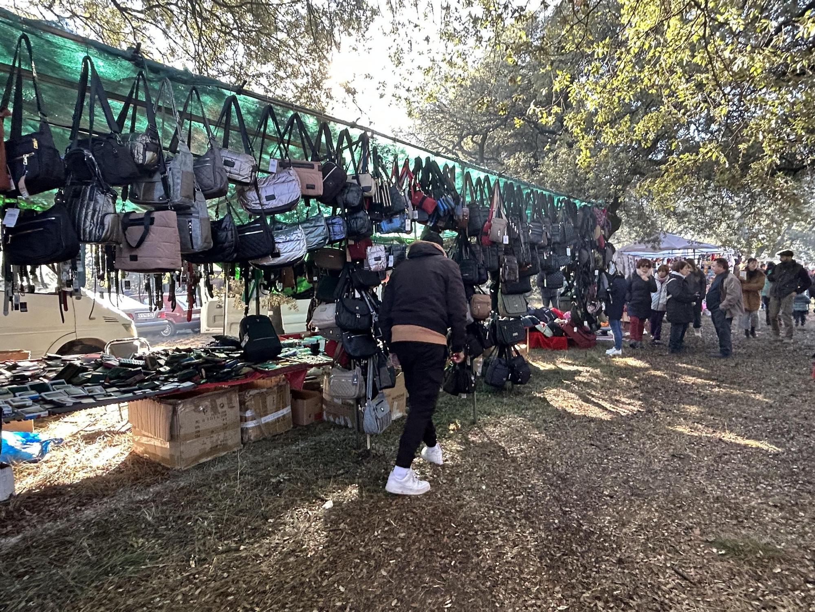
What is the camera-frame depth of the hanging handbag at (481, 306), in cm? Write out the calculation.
Edge pixels: (480, 293), (480, 320)
Actual size across the line of sight ≈ 30.6 cm
Apparent size = 320 - 293 = 27 px
Focal length ≈ 450 px
Depth = focal length * actual size / apparent size = 450 * 30.6 / 27 = 510.0 cm
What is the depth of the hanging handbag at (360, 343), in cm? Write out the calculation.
Edge pixels: (342, 345), (377, 345)
Actual size across the line of sight ≈ 31.4 cm
Apparent size = 377 - 342 = 35 px
Depth = focal length * actual size / apparent size = 450 * 31.4 / 35 = 403.7 cm
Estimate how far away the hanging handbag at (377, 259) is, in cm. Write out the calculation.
Edge pixels: (376, 244), (376, 271)
Actual size across the line of sight ≈ 26.3 cm
Apparent size = 271 - 244 = 27 px
Depth = focal length * actual size / apparent size = 450 * 26.3 / 27 = 438.3 cm
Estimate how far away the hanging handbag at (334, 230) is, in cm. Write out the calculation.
Edge pixels: (334, 215), (339, 241)
Actual size across the line of sight ≈ 24.1 cm
Apparent size = sqrt((339 - 334)^2 + (241 - 215)^2) = 26 px
Depth = focal length * actual size / apparent size = 450 * 24.1 / 26 = 417.1 cm
